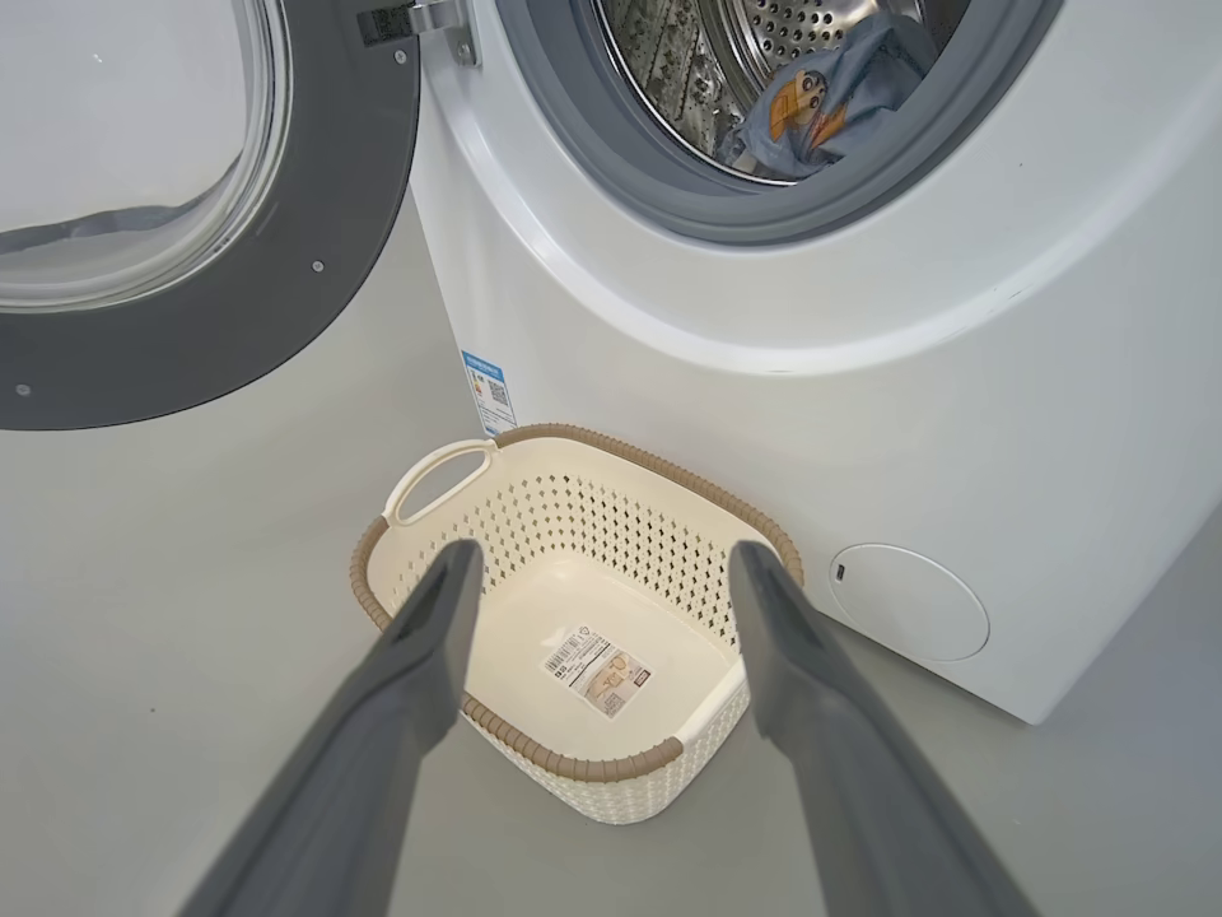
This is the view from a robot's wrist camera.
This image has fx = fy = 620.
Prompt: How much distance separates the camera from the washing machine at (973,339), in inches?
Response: About 11.3 inches.

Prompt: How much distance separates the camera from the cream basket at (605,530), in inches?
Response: About 21.5 inches.

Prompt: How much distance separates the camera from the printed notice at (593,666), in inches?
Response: About 19.0 inches.

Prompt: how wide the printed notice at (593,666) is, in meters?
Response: About 0.047 meters.

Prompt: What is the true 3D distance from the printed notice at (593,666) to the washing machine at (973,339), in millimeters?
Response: About 340 millimeters.

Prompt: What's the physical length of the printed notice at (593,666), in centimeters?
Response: About 7.0 centimeters.

